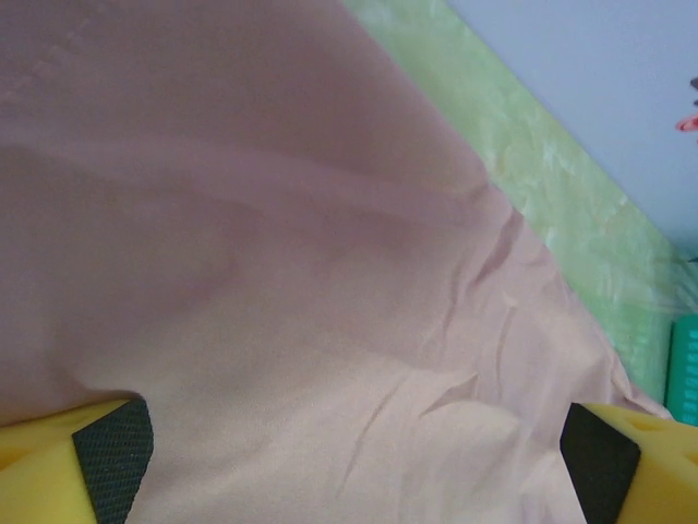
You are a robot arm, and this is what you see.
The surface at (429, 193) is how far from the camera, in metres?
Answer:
approximately 0.165 m
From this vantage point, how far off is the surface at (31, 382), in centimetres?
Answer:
approximately 8.5 cm
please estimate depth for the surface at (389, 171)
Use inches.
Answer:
approximately 6.0 in
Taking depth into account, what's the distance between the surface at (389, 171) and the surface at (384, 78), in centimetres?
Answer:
approximately 3.3 cm
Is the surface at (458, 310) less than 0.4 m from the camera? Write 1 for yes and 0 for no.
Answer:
1
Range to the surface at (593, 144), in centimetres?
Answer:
approximately 25.5 cm
